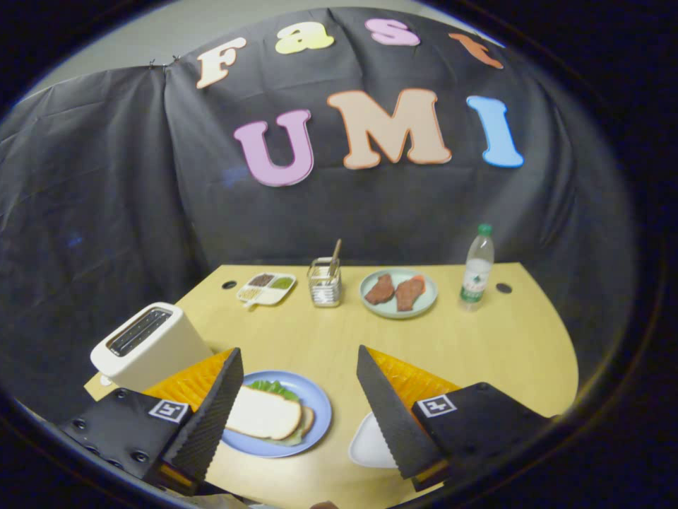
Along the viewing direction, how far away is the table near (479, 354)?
Roughly 36.8 cm.

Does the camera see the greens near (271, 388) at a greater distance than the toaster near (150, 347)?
Yes.

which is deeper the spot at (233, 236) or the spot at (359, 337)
The spot at (233, 236).

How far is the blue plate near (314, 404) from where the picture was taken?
Roughly 30.3 cm.

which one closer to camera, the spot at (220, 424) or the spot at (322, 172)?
The spot at (220, 424).

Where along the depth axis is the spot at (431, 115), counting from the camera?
Roughly 55.4 cm.

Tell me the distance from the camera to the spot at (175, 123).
Roughly 63.0 cm.

